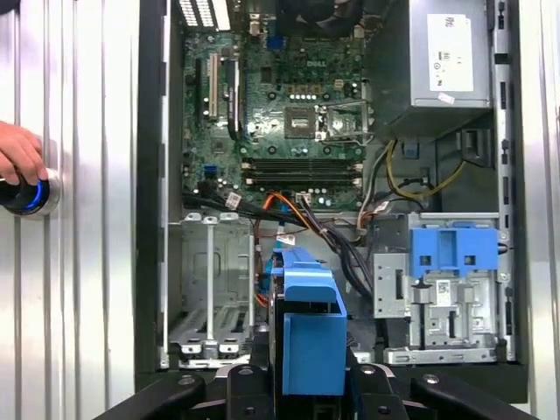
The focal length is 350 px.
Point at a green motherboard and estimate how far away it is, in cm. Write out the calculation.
Pixel: (296, 139)
Opposite edges: (183, 114), (370, 118)
Span in the image = sqrt((370 - 183)^2 + (118 - 114)^2) = 187 px
Real span: about 24.8 cm
Depth = focal length * real span / span in the image = 350 * 24.8 / 187 = 46.4 cm
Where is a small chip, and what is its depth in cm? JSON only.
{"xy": [234, 199], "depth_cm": 39.6}
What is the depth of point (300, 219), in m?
0.42
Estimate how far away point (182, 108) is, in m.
0.46
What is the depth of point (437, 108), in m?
0.34
